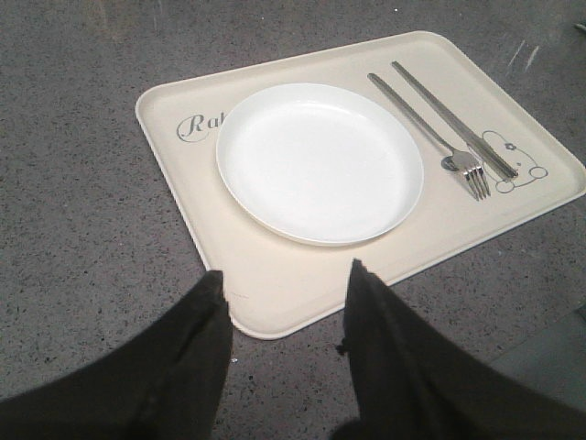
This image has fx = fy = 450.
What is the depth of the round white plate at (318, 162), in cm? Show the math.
True span ≈ 18.0 cm
Edges: (217, 147), (422, 181)
Span in pixels = √((422 − 217)² + (181 − 147)²) = 208 px
Depth = focal length × true span / span in pixels = 450 × 18.0 / 208 = 38.9 cm
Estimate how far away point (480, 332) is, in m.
0.33
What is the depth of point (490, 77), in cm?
51.8
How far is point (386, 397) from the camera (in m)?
0.09
